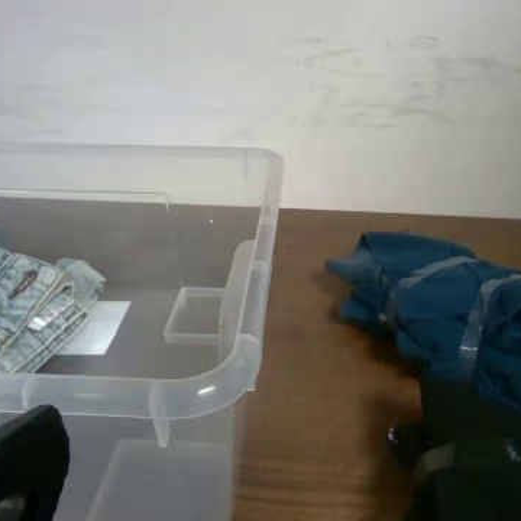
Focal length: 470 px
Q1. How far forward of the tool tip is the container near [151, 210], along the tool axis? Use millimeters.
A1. I'd say 312mm.

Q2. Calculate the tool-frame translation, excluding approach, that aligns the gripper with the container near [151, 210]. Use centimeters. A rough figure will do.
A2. Shift 12cm left and 6cm down.

